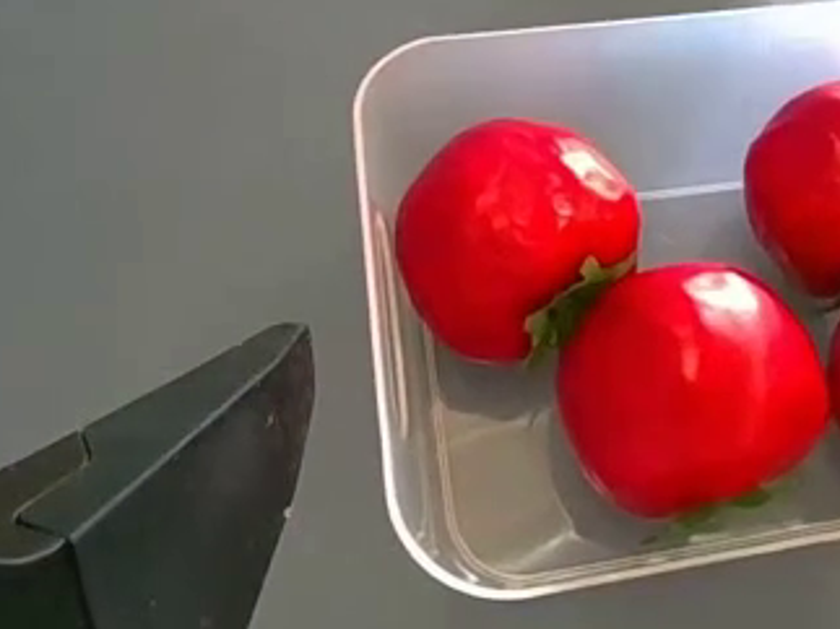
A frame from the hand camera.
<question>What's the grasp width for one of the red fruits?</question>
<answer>about 6.6 centimeters</answer>
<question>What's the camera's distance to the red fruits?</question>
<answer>about 21.7 centimeters</answer>
